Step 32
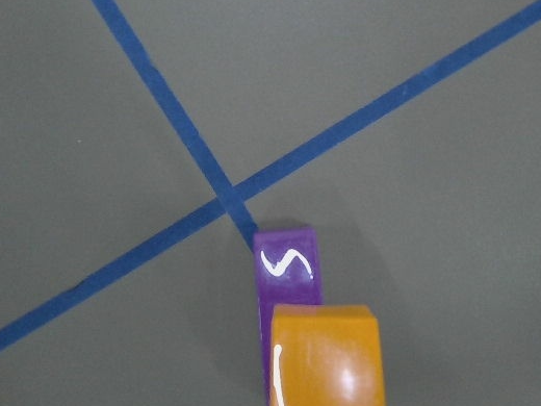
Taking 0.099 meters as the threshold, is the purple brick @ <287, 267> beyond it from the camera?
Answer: Yes.
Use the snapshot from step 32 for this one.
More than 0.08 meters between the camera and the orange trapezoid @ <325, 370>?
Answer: Yes.
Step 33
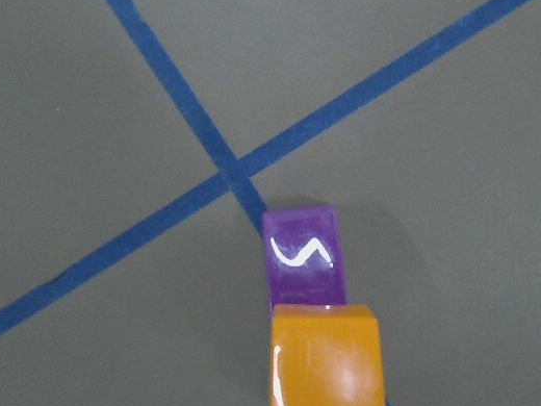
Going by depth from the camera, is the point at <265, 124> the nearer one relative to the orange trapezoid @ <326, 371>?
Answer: No.
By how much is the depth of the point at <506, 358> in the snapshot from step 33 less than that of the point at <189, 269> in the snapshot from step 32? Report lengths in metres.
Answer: 0.039 meters.
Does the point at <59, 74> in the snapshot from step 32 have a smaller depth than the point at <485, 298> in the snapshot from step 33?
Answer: No.
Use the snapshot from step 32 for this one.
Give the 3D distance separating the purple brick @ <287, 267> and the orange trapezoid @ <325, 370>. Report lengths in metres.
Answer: Approximately 0.085 meters.
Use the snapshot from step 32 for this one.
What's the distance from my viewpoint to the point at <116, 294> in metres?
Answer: Approximately 0.261 meters.
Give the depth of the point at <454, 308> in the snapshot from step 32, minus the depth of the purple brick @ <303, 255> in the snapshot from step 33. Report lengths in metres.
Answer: 0.064 meters.
